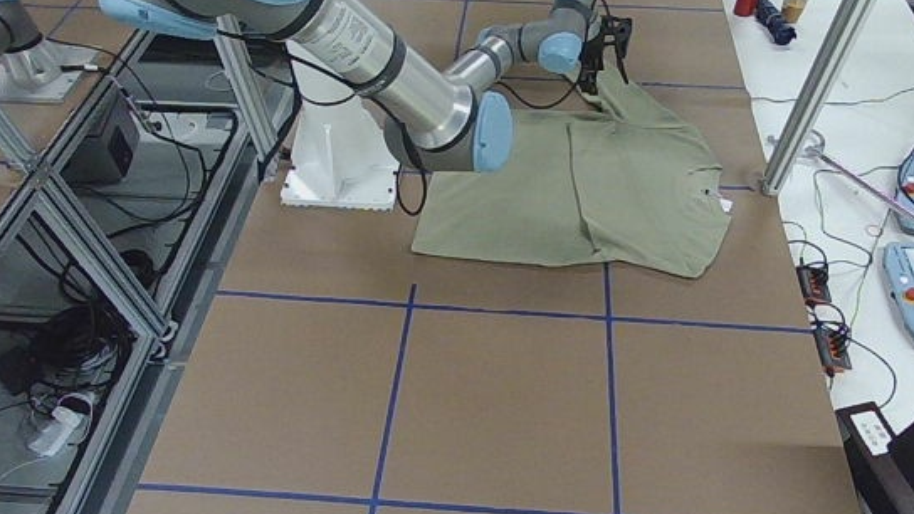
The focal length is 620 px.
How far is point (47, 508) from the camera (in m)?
1.730
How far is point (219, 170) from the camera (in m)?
2.551
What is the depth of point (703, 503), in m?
1.023
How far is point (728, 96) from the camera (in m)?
1.648
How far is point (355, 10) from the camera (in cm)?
69.4
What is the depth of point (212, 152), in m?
2.582
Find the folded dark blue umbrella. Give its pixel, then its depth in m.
(768, 14), 2.031 m
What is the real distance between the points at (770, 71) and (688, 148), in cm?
63.6
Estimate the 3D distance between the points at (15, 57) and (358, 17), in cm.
150.3
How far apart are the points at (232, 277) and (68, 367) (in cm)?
107.1
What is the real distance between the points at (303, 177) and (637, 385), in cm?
89.5
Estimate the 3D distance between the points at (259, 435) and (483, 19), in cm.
143.0
